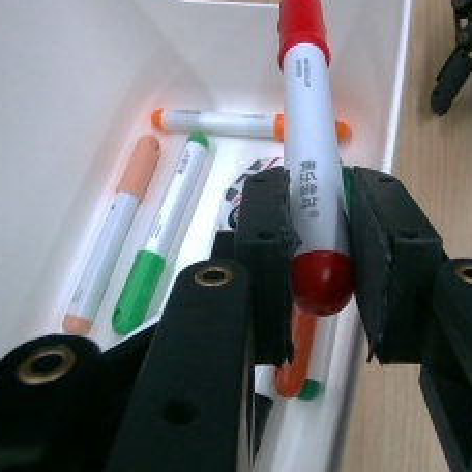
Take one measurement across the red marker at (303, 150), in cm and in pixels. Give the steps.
Physical size ≈ 1.5 cm
Edge pixels: (284, 152), (335, 149)
Size in pixels = √((335 − 284)² + (152 − 149)²) = 51 px
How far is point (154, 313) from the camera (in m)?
0.257
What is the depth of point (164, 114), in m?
0.303
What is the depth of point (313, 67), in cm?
15.7
